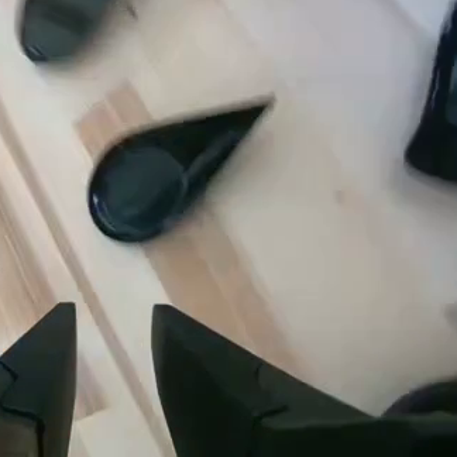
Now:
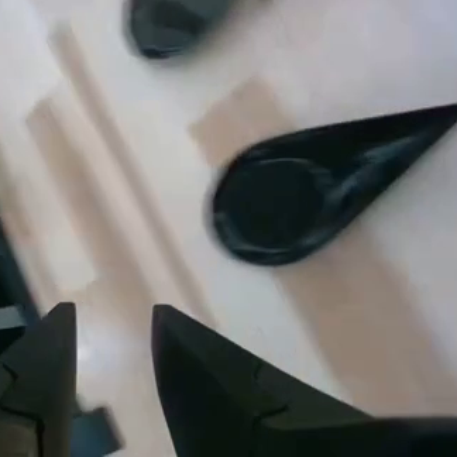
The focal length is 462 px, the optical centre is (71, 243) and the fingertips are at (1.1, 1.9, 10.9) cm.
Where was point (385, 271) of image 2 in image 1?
[227, 244]
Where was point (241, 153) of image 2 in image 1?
[114, 144]
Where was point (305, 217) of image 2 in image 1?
[165, 200]
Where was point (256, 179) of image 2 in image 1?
[126, 167]
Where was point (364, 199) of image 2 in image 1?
[204, 184]
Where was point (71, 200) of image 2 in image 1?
out of view
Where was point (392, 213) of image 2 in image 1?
[225, 196]
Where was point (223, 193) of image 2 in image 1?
[99, 180]
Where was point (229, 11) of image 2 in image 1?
[106, 20]
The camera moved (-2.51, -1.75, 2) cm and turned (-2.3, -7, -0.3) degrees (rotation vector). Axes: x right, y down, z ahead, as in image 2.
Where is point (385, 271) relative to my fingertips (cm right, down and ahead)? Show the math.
In image 1: (227, 244)
Lens distortion: small
With the camera's turn undone = (227, 244) rotated by (2.3, 7, 0.3) degrees = (293, 226)
Parallax in x = 293 - 385 = -92 px
Pixels from centre = 293 - 71 = 222 px
Depth = (focal length * move right - pixels from centre * move ahead) / parallax = (462 * (-2.51) - 222 * 2) / (-92) = (-1159.62 - 444) / (-92) = -1603.62 / (-92) = 17.4 cm
Right of the camera: about 12.0 cm
Down from the camera: about 1.1 cm
Offset = (right, down, depth) - fingertips = (12.0, 1.1, 17.4) - (1.1, 1.9, 10.9) = (10.9, -0.8, 6.5) cm
Between the fingers? no
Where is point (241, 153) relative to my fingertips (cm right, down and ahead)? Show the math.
In image 1: (114, 144)
Lens distortion: small
With the camera's turn undone = (114, 144) rotated by (2.3, 7, 0.3) degrees = (173, 123)
Parallax in x = 173 - 241 = -68 px
Pixels from centre = 173 - 71 = 102 px
Depth = (focal length * move right - pixels from centre * move ahead) / parallax = (462 * (-2.51) - 102 * 2) / (-68) = (-1159.62 - 204) / (-68) = -1363.62 / (-68) = 20.1 cm
Right of the camera = (x - centre x) * depth / focal length = (241 - 71) * 20.1 / 462 = 7.4 cm
Down from the camera = (y - centre y) * depth / focal length = (153 - 243) * 20.1 / 462 = -3.9 cm
Offset = (right, down, depth) - fingertips = (7.4, -3.9, 20.1) - (1.1, 1.9, 10.9) = (6.3, -5.8, 9.2) cm
Between the fingers? no
